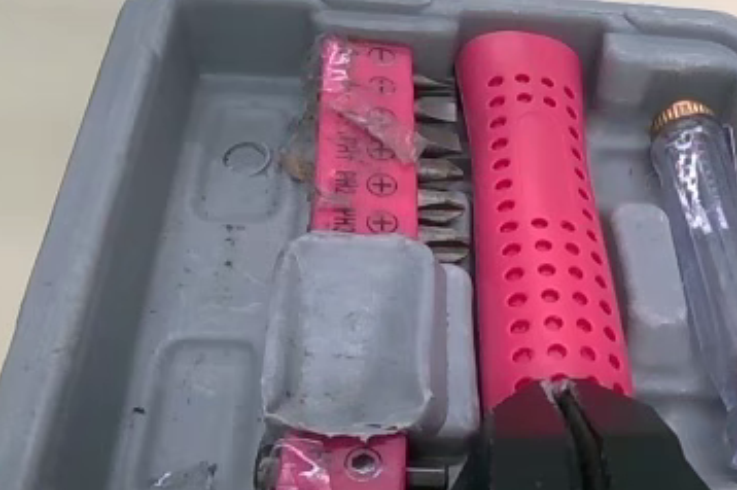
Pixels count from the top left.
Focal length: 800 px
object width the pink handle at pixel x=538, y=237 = 1.9 cm.
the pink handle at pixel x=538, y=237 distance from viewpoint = 11.7 cm.
